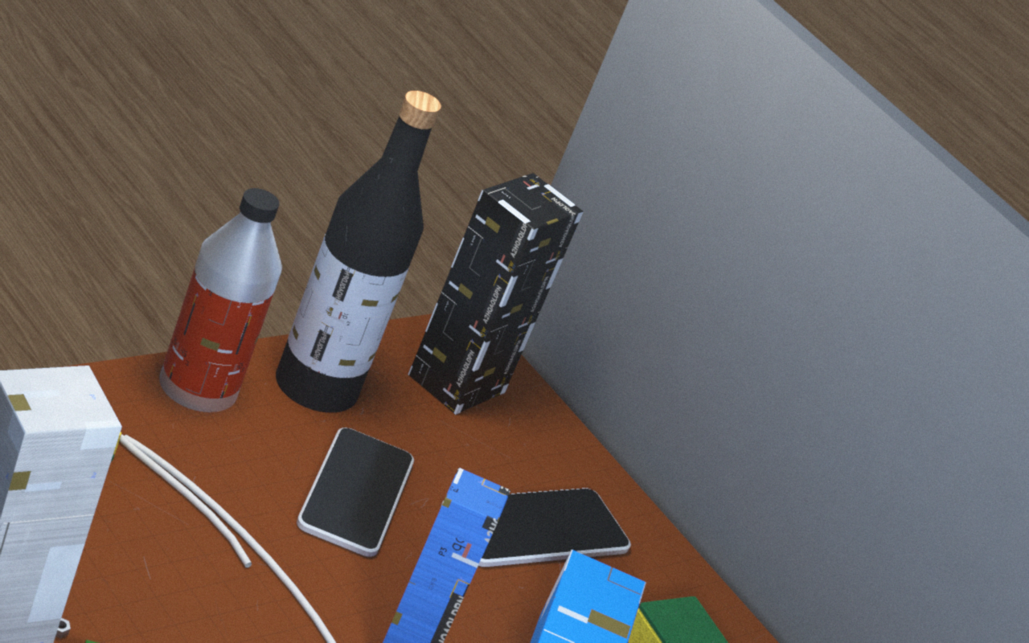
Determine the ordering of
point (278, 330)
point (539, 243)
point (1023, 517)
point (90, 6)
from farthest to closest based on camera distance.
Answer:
1. point (90, 6)
2. point (278, 330)
3. point (539, 243)
4. point (1023, 517)

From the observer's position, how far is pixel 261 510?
180.3cm

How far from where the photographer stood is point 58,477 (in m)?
1.498

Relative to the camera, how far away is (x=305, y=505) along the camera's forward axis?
1815 mm

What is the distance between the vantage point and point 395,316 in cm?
322.7

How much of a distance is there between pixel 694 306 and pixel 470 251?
0.687 feet

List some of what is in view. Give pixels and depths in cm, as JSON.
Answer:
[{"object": "box", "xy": [494, 292], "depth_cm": 193.1}]

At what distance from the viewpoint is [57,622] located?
1595 millimetres

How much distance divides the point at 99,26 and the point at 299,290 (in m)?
0.693

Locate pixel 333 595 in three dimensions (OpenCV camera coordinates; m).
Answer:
(-0.142, 0.216, 1.751)

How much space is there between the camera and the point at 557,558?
1.878 m

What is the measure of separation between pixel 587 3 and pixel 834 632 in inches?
100.75

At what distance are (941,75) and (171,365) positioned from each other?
3.033 m

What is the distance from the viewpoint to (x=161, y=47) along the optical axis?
3.612m

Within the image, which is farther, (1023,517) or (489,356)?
(489,356)

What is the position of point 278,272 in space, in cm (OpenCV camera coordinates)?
(-19.4, -4.1, 182.8)

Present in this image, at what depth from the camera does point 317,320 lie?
1888 millimetres

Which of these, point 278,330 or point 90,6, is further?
point 90,6
